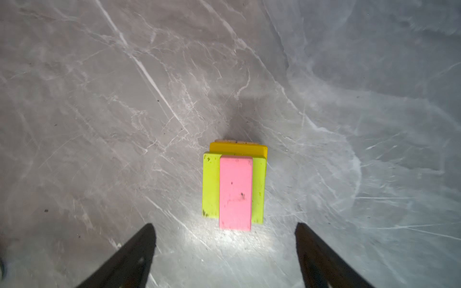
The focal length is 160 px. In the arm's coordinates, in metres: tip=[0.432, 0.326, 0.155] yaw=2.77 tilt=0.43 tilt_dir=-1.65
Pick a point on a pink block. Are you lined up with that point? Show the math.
Pink block: at (235, 192)
Spot straight below the gripper: (230, 199)
Offset right in the image ≈ 0.004 m
Offset up in the image ≈ 0.006 m
Image right, in the arm's axes = (cos(yaw), sin(yaw)) = (cos(2.77), sin(2.77)) = (-0.932, 0.363)
Image up, in the arm's axes = (-sin(yaw), cos(yaw)) = (-0.363, -0.932)
Move = offset right × image right + offset up × image up = 0.004 × (-0.932, 0.363) + 0.006 × (-0.363, -0.932) = (-0.006, -0.004) m
Target = tip + move = (0.432, 0.326) + (-0.006, -0.004) = (0.426, 0.322) m
Distance to move = √((-0.006)² + (-0.004)²) = 0.007 m
Lined up (within 0.02 m)? 0.007 < 0.02, so yes
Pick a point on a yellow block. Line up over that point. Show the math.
Yellow block: at (238, 148)
Spot straight below the gripper: (230, 199)
Offset right in the image ≈ 0.005 m
Offset up in the image ≈ 0.039 m
Image right, in the arm's axes = (cos(yaw), sin(yaw)) = (cos(2.77), sin(2.77)) = (-0.932, 0.363)
Image up, in the arm's axes = (-sin(yaw), cos(yaw)) = (-0.363, -0.932)
Move = offset right × image right + offset up × image up = 0.005 × (-0.932, 0.363) + 0.039 × (-0.363, -0.932) = (-0.019, -0.035) m
Target = tip + move = (0.432, 0.326) + (-0.019, -0.035) = (0.413, 0.291) m
Distance to move = √((-0.019)² + (-0.035)²) = 0.040 m
Lined up before the move (within 0.02 m)? 0.040 ≥ 0.02, so no
